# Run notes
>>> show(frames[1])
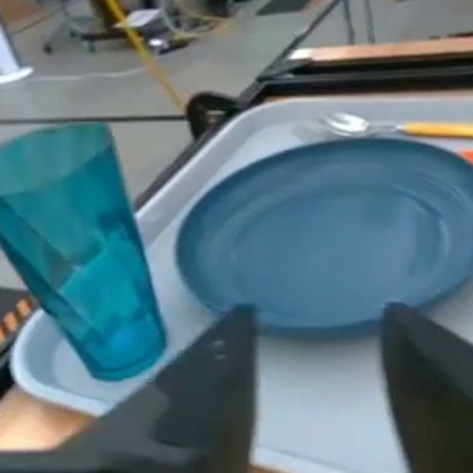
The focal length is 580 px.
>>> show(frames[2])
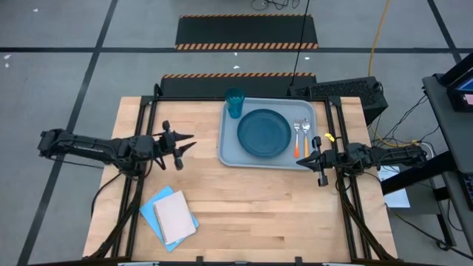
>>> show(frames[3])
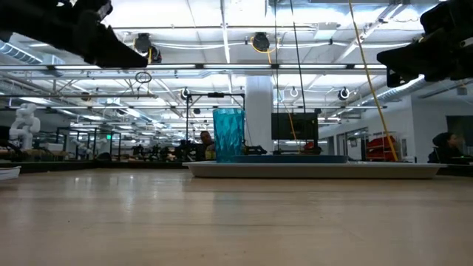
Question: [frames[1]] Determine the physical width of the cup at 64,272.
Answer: My estimate is 0.075m.

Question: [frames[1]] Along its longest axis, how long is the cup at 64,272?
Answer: That's around 0.166m.

